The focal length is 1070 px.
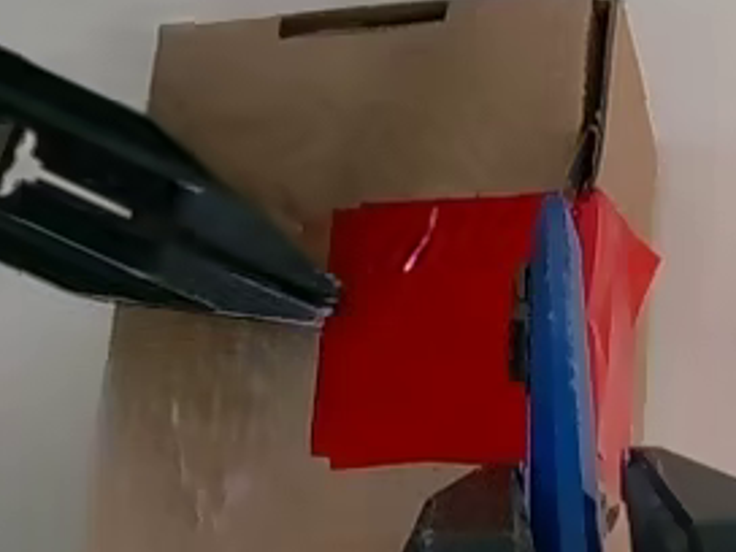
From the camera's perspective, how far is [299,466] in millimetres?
178

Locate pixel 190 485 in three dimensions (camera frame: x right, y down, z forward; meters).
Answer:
(-0.030, 0.035, 0.184)

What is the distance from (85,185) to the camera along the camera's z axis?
0.196 metres

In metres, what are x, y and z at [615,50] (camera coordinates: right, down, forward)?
(0.042, -0.039, 0.184)

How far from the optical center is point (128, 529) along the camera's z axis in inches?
7.27

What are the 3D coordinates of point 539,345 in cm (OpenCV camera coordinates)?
(1.6, 0.6, 10.2)

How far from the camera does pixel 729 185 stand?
232mm

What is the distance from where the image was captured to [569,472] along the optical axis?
83 mm

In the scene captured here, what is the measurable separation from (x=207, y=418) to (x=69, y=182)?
4.8 centimetres

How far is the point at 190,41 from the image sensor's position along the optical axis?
0.215 m

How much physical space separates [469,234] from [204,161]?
0.055 m

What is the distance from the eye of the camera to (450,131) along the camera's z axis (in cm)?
18.8

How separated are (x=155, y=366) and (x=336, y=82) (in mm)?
60

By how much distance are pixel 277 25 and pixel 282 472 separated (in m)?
0.085

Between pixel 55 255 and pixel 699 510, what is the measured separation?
140mm

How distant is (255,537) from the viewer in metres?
0.177

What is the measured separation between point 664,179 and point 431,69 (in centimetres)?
7.2

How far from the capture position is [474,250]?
0.581ft
